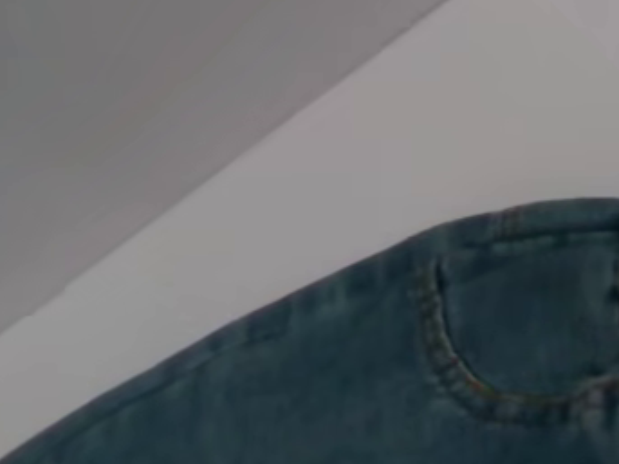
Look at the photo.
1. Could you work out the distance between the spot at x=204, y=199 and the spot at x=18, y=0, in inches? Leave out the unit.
5.3
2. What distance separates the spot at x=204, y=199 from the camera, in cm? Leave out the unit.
55.6
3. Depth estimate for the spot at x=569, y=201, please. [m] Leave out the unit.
0.355
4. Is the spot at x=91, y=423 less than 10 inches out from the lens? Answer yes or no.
No
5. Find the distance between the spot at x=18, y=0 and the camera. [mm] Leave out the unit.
477
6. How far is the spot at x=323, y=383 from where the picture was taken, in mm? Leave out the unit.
411
